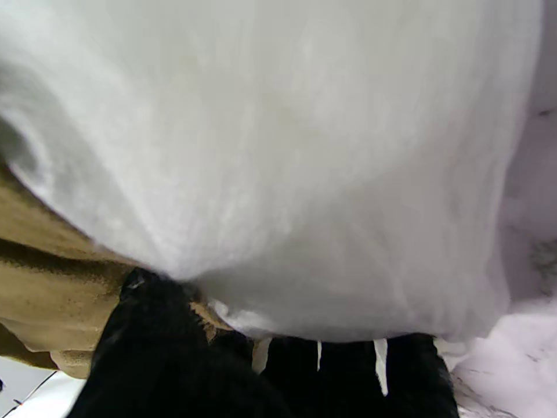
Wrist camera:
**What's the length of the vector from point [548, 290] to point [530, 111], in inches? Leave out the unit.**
2.8

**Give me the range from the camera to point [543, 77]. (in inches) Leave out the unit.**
3.4

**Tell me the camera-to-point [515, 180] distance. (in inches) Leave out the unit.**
4.1

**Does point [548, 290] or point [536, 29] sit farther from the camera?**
point [548, 290]

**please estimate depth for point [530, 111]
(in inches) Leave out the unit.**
3.6

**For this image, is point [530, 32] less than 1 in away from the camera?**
No.

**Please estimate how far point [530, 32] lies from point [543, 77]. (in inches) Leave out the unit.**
0.6

